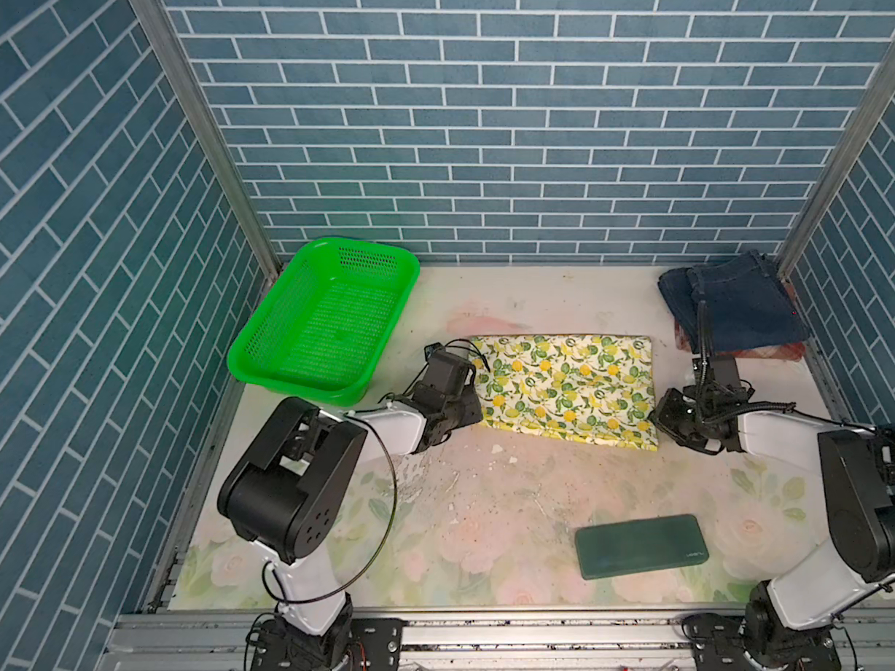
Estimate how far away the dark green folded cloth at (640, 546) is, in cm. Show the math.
Opposite edges: (576, 555), (703, 537)
Real span: about 20.3 cm
Apparent span = sqrt((703 - 576)^2 + (555 - 537)^2) = 128 px
Focal length: about 540 px
Depth = focal length * real span / apparent span = 540 * 20.3 / 128 = 85.6 cm
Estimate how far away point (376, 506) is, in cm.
88.5
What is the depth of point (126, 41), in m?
0.805
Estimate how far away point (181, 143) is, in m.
0.945
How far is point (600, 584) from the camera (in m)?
0.811
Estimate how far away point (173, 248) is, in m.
0.916
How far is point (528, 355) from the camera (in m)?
1.044
